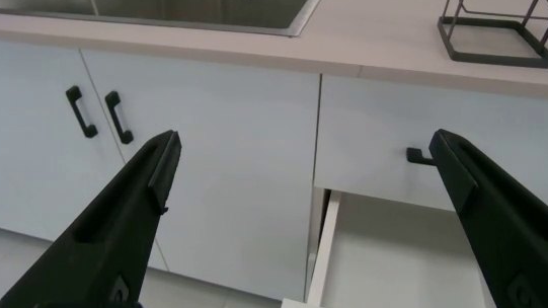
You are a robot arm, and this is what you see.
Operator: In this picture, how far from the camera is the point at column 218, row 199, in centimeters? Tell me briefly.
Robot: 65.9cm or so.
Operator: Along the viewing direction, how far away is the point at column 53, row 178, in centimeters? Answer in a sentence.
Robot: I'd say 78.4cm.
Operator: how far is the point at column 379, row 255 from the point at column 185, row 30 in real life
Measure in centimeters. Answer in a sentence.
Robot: I'd say 54.2cm.
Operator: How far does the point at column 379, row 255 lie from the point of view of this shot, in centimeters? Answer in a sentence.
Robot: That's 65.8cm.
